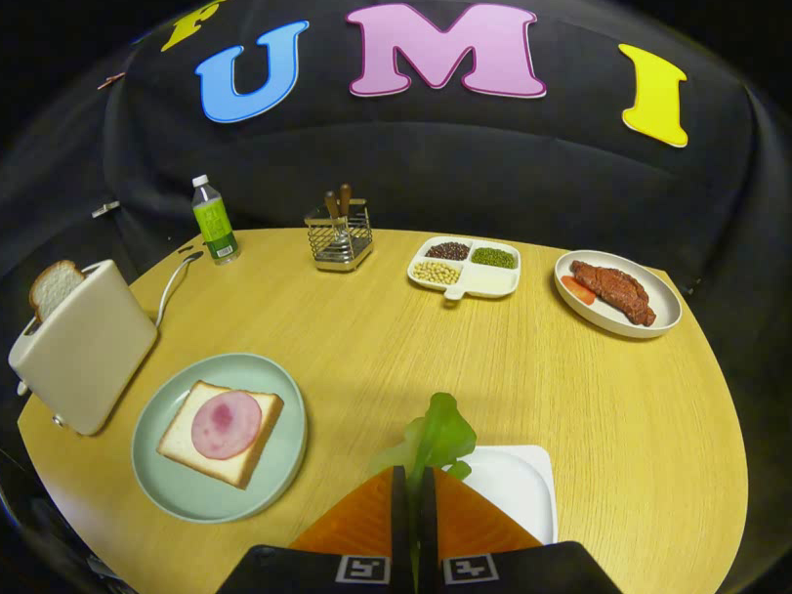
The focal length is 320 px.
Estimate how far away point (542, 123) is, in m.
0.428
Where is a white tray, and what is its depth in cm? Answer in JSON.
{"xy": [484, 279], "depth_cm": 44.2}
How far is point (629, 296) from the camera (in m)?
0.375
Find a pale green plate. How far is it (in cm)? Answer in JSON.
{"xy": [189, 494], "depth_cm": 20.5}
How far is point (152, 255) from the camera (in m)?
0.793
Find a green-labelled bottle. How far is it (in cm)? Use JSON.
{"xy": [207, 201], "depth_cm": 46.2}
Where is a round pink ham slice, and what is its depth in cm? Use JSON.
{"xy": [225, 424], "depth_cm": 24.7}
